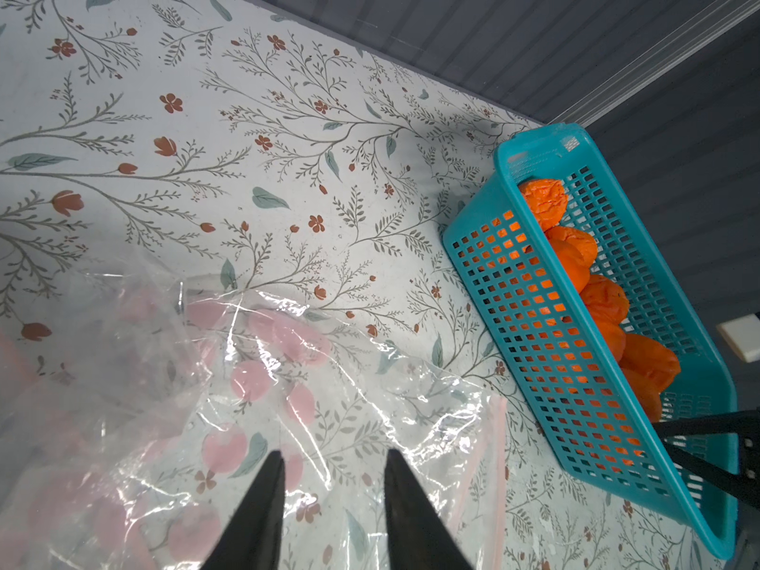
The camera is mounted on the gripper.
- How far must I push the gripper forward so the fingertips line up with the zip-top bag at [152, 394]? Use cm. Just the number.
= 7.6
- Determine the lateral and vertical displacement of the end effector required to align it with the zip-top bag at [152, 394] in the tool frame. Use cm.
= left by 10.4 and down by 4.9
